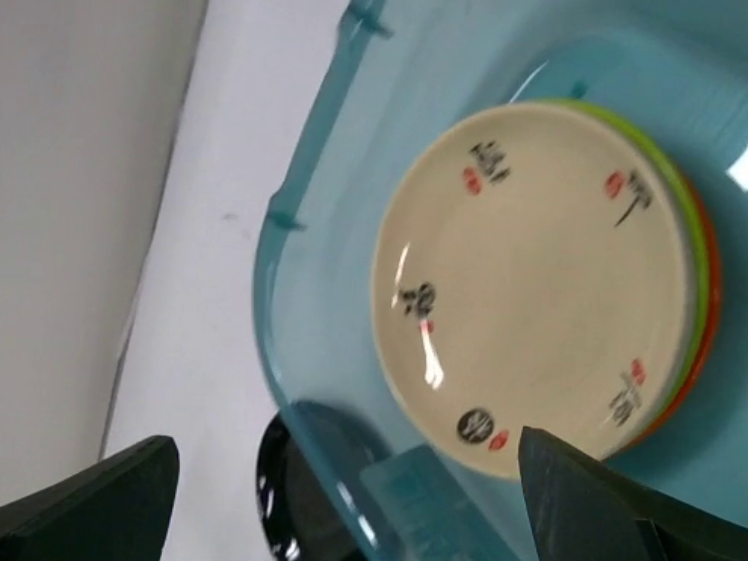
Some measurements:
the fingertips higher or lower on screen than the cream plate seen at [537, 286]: lower
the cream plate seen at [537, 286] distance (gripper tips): 130 mm
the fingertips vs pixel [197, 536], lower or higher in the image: higher
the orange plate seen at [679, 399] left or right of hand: right
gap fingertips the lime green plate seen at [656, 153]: 146 mm
